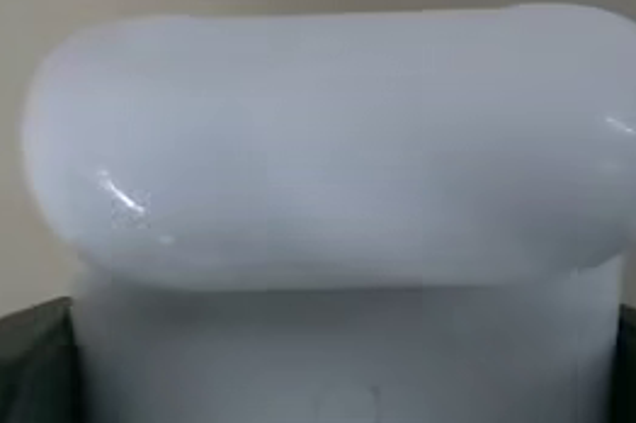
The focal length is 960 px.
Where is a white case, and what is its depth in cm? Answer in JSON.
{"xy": [353, 268], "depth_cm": 7.5}
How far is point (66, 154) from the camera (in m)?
0.07
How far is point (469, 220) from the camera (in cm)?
7.1
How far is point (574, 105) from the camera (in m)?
0.07
